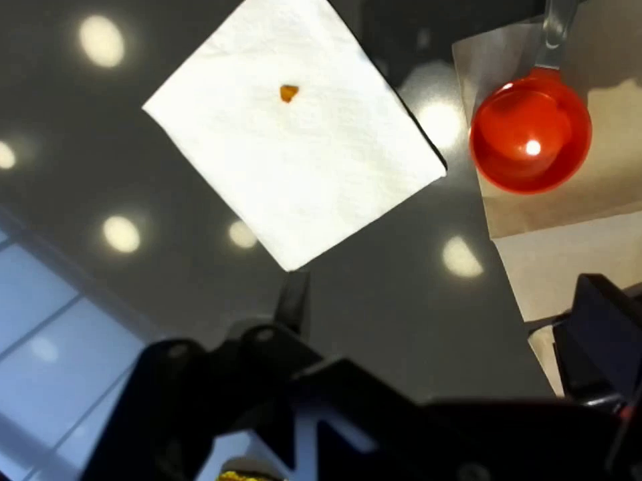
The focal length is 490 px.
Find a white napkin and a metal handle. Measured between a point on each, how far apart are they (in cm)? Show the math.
White napkin: pixel (315, 161), depth ≈ 33.5 cm
Metal handle: pixel (554, 44), depth ≈ 27.0 cm
Offset in the image plane ≈ 14.7 cm
Depth offset = 33.5 - 27.0 = 6.5 cm
Total distance = √(offset in the image plane² + depth offset²) = √(14.7² + 6.5²) = 16.1 cm
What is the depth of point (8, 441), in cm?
58.6
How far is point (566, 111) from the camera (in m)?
0.26
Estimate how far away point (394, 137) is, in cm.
31.6
